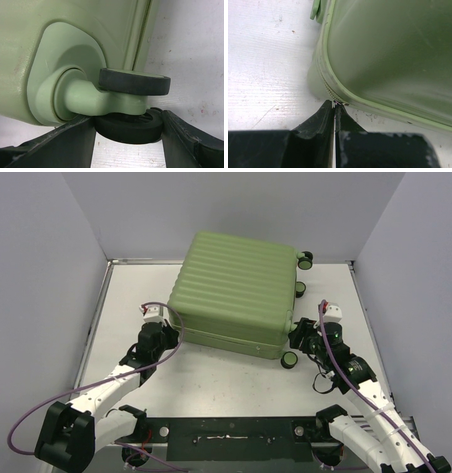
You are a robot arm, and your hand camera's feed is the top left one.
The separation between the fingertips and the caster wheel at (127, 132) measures 1.8 inches.
